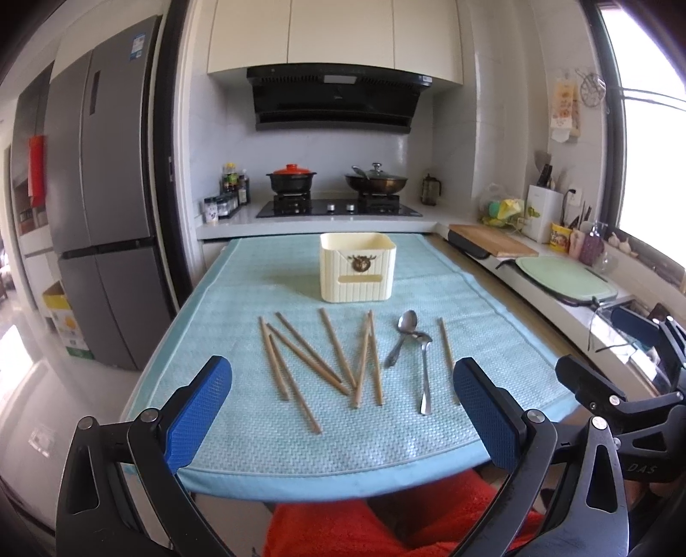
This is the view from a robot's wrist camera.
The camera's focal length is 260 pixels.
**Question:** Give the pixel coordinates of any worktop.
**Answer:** x=300, y=454

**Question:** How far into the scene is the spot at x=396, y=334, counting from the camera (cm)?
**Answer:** 49.6

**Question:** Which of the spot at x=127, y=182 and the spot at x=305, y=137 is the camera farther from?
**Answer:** spot at x=305, y=137

